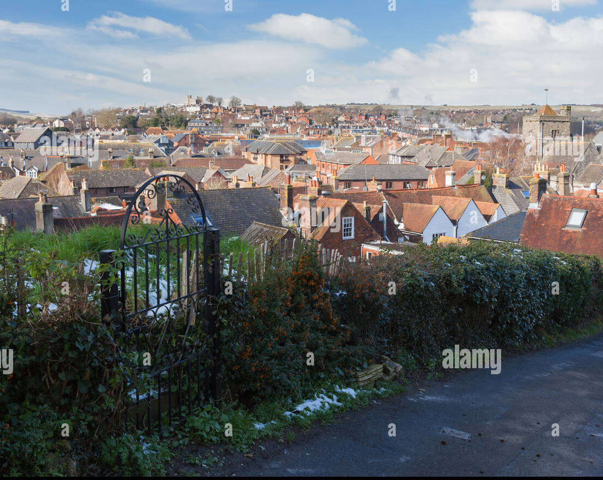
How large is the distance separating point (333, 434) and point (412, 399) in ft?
7.33

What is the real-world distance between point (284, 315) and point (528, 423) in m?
3.96

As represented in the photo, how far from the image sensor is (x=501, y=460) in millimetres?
6835

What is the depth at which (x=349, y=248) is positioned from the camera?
27.4 m

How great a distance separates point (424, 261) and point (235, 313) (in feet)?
18.4

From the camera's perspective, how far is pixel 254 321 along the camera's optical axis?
7482 millimetres

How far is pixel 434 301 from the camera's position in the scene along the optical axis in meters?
11.1

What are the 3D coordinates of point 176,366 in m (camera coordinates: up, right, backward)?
(-1.51, -1.48, -6.76)

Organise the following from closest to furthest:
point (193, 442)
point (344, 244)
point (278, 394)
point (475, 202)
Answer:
1. point (193, 442)
2. point (278, 394)
3. point (344, 244)
4. point (475, 202)

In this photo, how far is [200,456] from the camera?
615cm

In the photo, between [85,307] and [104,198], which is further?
[104,198]

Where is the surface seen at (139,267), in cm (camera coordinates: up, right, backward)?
(-39, -236, -830)

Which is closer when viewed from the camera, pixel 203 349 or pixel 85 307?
pixel 85 307

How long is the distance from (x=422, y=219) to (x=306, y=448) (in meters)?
31.3

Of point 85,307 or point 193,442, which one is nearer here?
point 85,307

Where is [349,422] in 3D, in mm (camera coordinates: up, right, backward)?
(-2498, 658, -7749)

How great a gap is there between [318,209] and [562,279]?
1498 cm

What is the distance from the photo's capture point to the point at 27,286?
5.65m

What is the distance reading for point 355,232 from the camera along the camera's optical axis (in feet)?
95.0

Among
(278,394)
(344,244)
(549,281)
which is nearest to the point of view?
(278,394)

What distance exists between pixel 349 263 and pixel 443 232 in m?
28.8

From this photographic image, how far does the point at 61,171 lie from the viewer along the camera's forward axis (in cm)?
6247

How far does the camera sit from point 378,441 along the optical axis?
7.20 metres
